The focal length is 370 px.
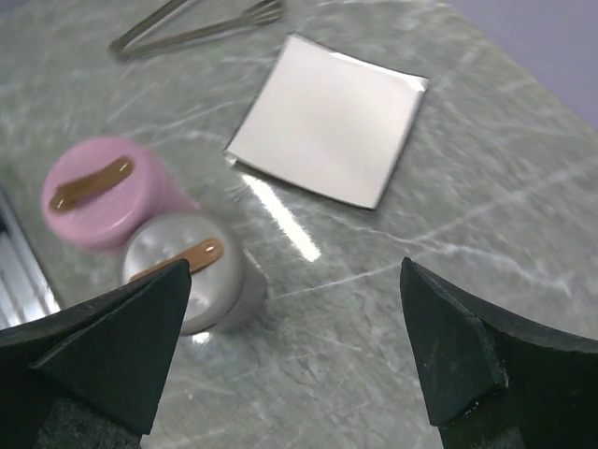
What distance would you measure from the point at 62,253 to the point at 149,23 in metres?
0.379

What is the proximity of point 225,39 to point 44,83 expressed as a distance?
28.7cm

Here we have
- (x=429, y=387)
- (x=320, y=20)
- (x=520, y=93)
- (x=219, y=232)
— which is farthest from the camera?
(x=320, y=20)

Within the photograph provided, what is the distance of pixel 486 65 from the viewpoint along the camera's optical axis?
0.537m

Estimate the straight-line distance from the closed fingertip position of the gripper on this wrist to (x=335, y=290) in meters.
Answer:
0.314

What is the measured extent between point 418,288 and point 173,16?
63.5cm

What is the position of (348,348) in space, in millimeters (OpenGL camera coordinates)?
(51, -149, -434)

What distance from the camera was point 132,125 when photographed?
1.744 ft

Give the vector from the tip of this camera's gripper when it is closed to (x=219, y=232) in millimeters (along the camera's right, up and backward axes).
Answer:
(-69, 10, -164)

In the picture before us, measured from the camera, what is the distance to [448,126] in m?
0.511

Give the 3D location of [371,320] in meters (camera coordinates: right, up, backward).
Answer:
(0.079, -0.117, -0.442)

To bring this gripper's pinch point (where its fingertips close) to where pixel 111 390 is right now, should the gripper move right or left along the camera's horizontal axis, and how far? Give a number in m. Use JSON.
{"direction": "left", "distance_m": 0.043}

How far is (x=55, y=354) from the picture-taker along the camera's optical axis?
0.071 metres

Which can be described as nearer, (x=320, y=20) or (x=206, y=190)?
(x=206, y=190)

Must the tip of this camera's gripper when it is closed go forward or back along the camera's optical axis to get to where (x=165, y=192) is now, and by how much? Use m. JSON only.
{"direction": "forward", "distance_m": 0.199}

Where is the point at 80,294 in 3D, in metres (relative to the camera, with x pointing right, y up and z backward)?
(-0.288, -0.091, -0.465)

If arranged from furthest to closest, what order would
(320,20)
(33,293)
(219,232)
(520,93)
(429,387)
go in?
(320,20) > (520,93) > (33,293) > (219,232) > (429,387)

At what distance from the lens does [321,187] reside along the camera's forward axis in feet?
1.554

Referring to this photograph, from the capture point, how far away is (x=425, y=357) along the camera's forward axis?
11.7cm

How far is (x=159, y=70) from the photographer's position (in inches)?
21.95

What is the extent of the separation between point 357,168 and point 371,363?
0.789 feet

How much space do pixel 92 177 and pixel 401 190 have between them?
14.02 inches

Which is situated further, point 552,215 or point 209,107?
point 209,107

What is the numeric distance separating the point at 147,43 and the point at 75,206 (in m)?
0.370

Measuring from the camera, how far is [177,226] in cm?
31.5

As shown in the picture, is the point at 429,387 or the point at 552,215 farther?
the point at 552,215

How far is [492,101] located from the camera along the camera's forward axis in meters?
0.520
